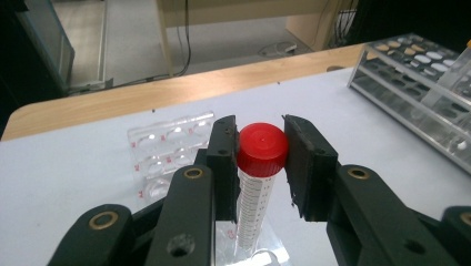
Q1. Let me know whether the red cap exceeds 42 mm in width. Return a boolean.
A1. false

